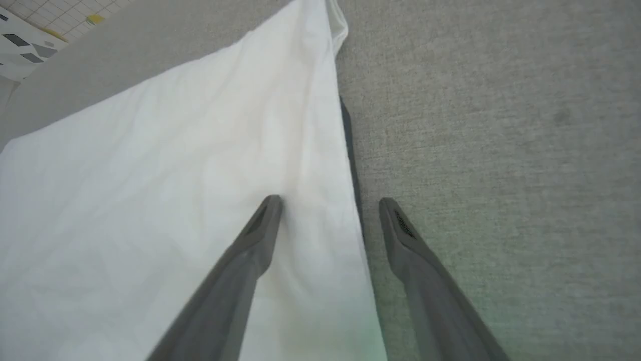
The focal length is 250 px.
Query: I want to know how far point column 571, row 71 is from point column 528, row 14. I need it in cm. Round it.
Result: 3
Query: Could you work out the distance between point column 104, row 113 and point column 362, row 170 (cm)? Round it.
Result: 21
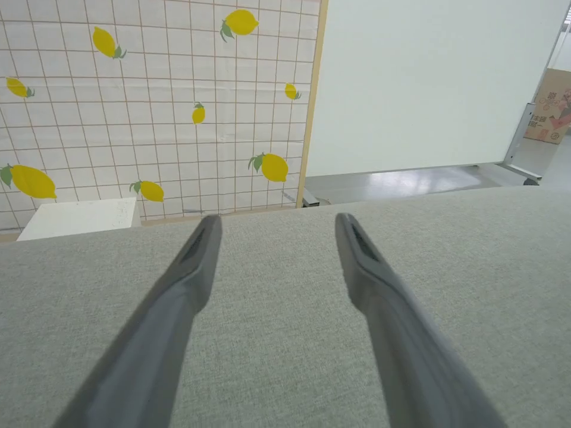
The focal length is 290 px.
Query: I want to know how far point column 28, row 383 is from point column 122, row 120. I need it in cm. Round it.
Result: 63
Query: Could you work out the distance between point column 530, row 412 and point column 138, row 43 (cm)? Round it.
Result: 76
